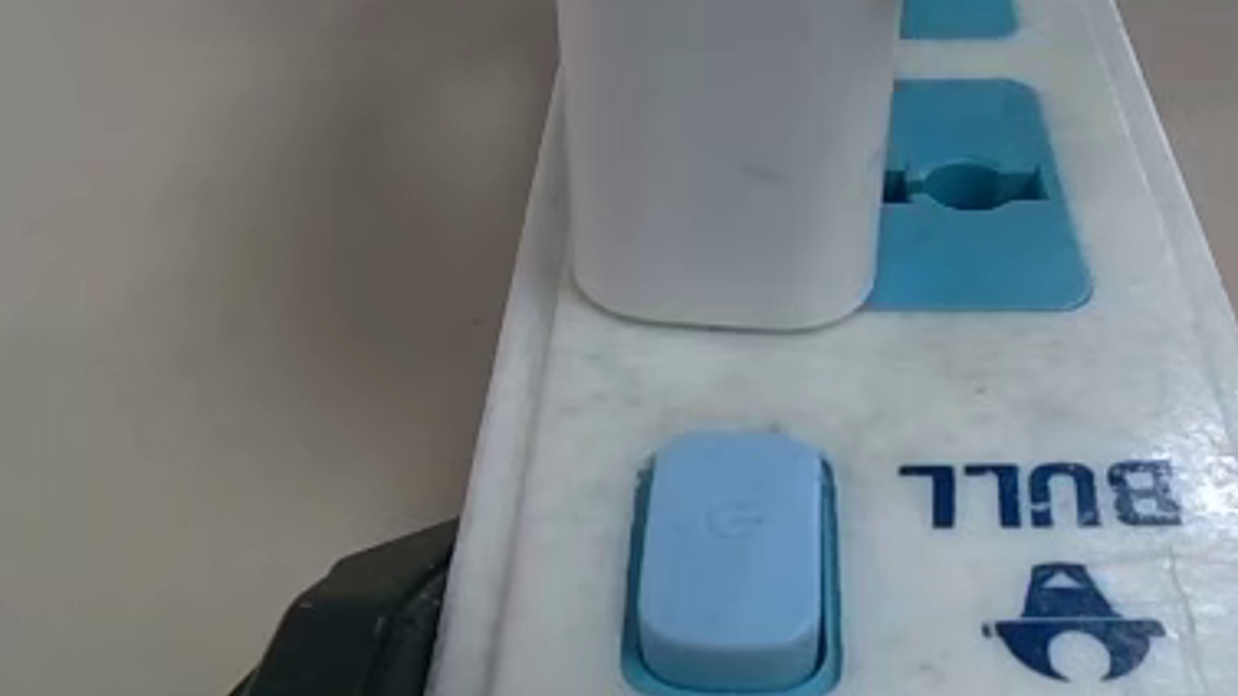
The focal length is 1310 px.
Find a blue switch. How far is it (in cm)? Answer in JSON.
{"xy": [730, 576], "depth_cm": 7.9}
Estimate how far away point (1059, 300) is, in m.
0.10
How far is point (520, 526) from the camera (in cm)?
8.7
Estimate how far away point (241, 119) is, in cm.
17.3
